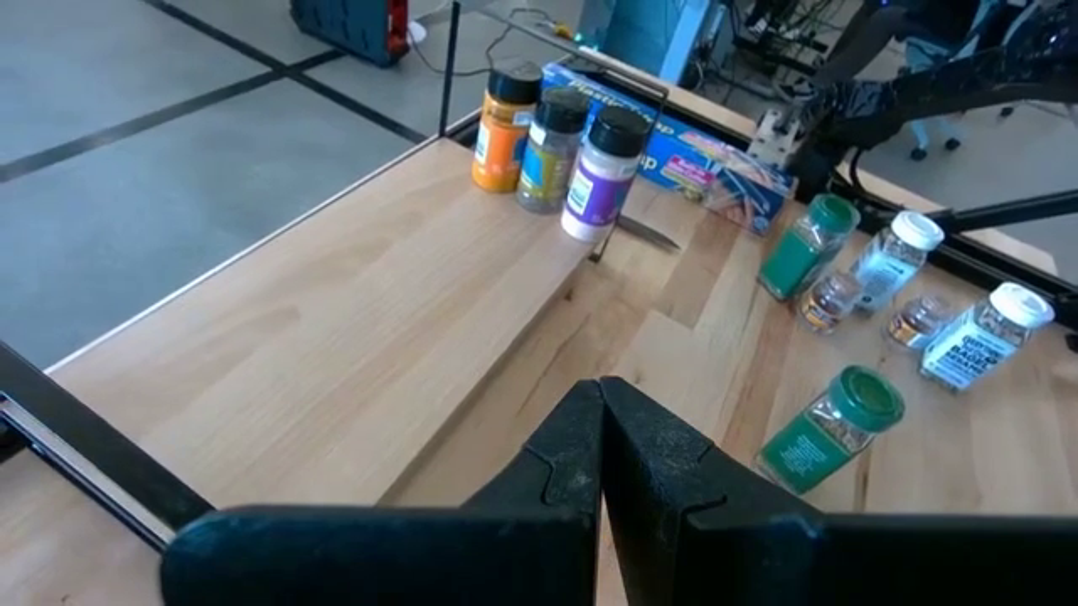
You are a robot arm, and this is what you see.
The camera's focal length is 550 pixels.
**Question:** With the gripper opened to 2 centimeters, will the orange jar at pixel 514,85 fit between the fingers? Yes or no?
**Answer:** no

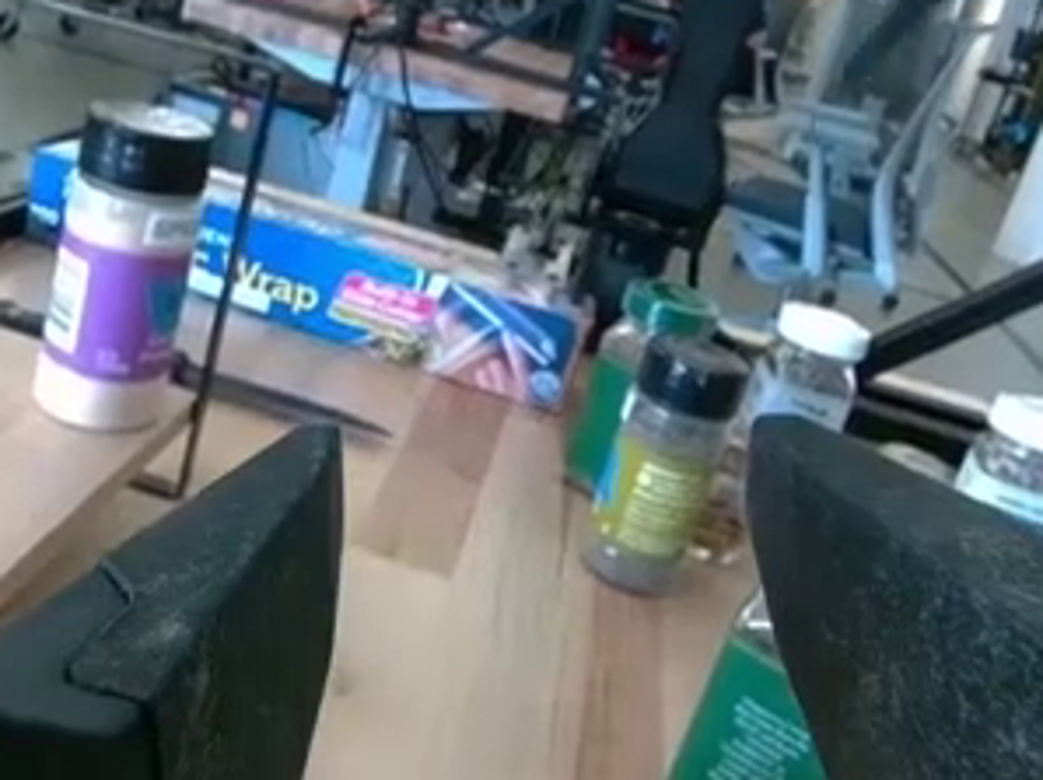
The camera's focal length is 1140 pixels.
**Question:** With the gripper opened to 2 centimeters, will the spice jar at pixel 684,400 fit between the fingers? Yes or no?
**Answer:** no

